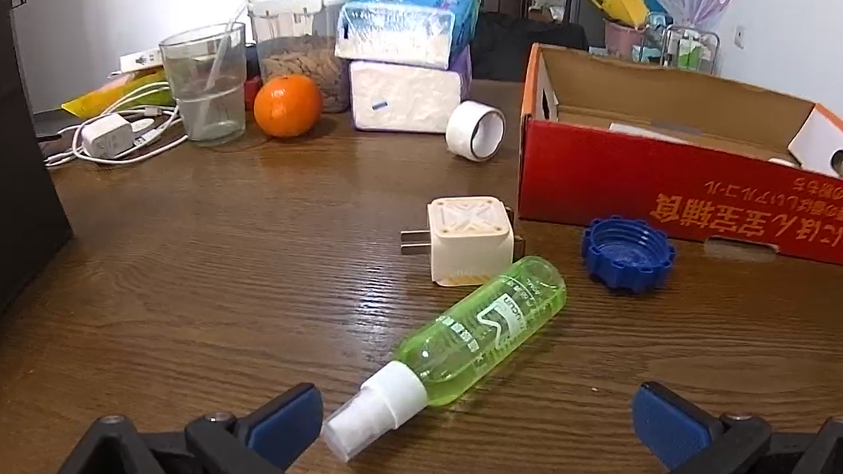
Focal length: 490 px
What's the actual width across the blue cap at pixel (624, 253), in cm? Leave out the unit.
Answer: 5.2
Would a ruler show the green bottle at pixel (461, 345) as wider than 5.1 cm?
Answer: Nope.
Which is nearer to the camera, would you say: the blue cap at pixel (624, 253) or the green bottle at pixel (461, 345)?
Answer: green bottle
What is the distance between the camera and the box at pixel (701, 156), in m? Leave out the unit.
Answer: 0.265
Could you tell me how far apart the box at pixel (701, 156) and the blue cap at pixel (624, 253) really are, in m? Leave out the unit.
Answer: 0.076
